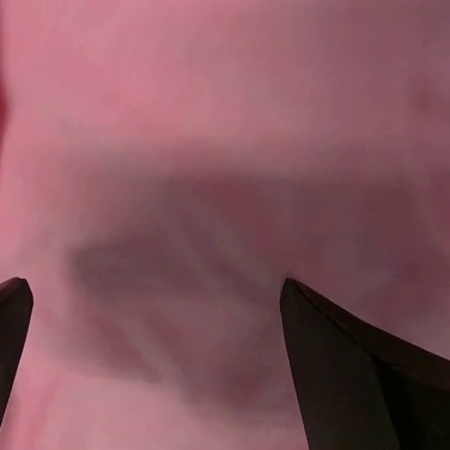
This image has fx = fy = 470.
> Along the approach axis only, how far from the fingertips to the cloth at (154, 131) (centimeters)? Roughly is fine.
Approximately 3 centimeters.
